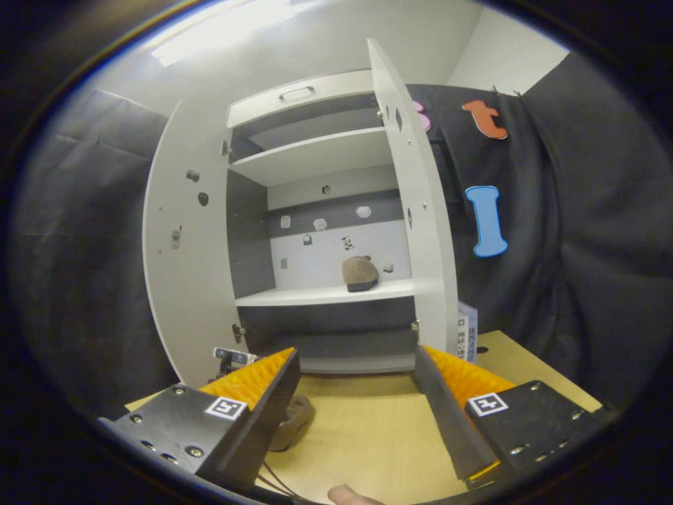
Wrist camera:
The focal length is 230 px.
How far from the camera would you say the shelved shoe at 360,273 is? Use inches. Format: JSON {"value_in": 21.0}
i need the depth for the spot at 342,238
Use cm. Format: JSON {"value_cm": 77.6}
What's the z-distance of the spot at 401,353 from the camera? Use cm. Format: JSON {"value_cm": 49.8}
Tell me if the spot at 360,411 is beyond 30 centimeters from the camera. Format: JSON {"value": true}
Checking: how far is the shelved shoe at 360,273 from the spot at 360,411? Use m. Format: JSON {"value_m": 0.424}
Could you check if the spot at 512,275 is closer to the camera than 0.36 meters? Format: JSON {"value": false}
